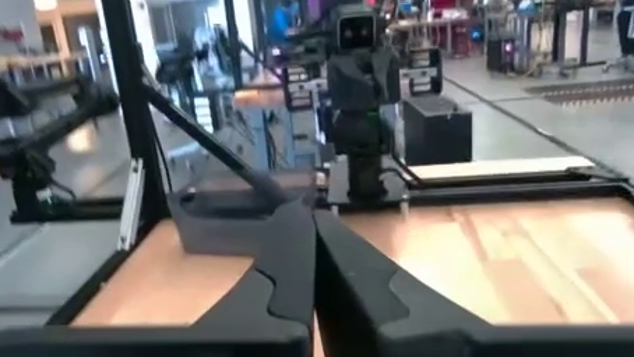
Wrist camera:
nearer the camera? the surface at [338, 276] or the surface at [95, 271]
surface at [338, 276]
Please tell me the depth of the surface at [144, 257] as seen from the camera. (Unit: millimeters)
632
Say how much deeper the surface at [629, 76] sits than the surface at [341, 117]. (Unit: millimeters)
3894
